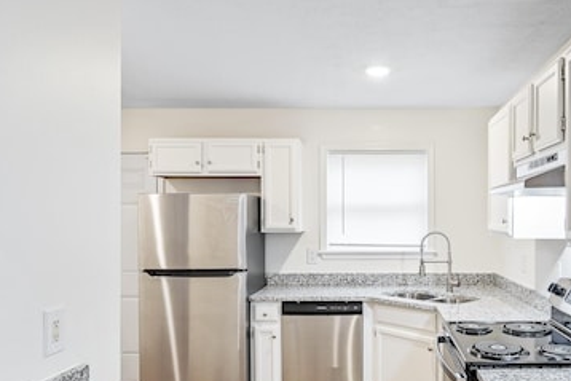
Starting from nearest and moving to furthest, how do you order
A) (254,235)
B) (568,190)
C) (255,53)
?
(568,190)
(255,53)
(254,235)

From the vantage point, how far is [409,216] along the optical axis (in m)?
4.15

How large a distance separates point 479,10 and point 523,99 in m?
0.45

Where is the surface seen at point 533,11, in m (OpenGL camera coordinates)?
(1.07, 0.77, -2.21)

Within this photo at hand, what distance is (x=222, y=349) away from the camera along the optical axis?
3495 mm

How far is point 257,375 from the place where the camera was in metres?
3.56

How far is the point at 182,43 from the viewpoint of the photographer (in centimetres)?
280

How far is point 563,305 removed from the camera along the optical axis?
2338mm

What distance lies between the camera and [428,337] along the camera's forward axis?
312 cm

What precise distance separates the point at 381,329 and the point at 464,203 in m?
1.30

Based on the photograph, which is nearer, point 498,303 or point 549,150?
point 549,150

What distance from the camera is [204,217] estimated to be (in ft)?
11.6

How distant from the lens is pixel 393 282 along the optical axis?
4029 mm

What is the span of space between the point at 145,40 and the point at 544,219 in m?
2.09

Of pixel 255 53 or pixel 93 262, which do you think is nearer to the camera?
pixel 93 262

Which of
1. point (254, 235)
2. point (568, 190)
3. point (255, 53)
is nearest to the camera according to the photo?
point (568, 190)

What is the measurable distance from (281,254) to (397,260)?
934mm

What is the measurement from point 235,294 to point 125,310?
4.37 ft

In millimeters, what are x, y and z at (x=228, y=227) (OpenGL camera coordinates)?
(-361, -249, -3531)

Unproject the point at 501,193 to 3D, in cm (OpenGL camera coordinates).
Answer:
(122, -2, -282)

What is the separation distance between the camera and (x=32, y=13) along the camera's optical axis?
4.82 ft

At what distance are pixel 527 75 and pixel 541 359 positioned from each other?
6.45ft

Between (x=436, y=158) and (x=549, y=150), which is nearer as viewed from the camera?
(x=549, y=150)
